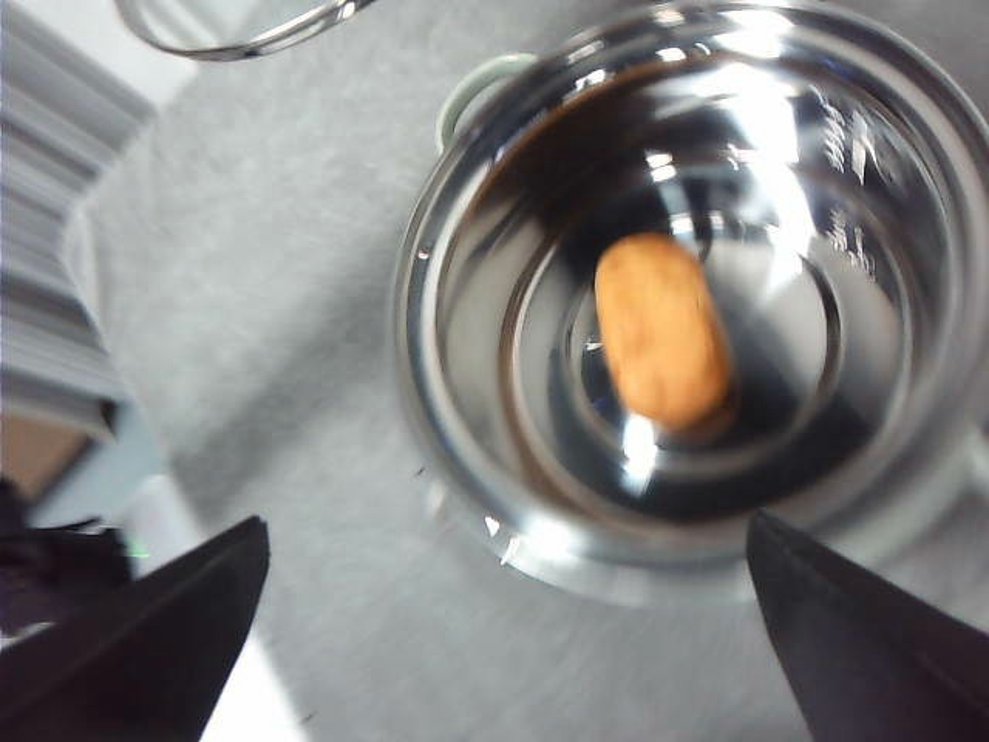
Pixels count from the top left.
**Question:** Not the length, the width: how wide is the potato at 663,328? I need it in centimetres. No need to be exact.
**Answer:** 5 cm

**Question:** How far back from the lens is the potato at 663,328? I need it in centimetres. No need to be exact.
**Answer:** 30 cm

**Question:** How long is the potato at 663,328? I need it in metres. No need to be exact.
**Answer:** 0.09 m

